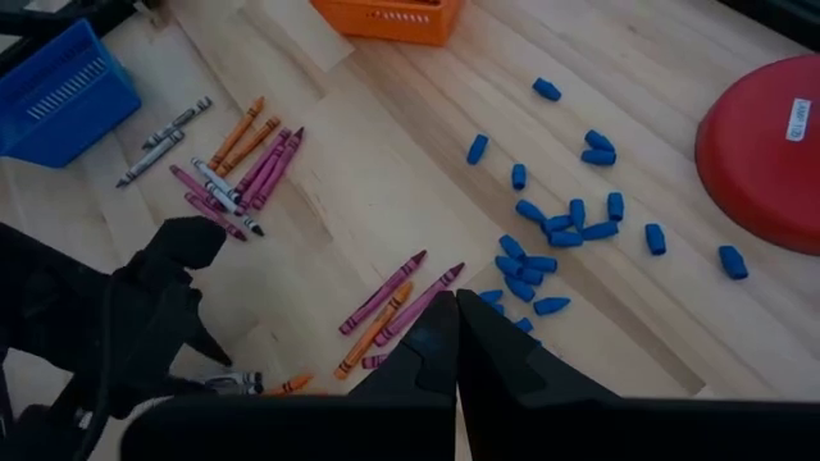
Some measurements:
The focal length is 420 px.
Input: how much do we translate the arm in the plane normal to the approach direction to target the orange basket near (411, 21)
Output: Just 13 millimeters left and 104 millimeters up.
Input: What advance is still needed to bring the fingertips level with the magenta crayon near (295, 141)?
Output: I'd say 315 millimeters.
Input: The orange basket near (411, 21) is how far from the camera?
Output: 389 millimeters or so.
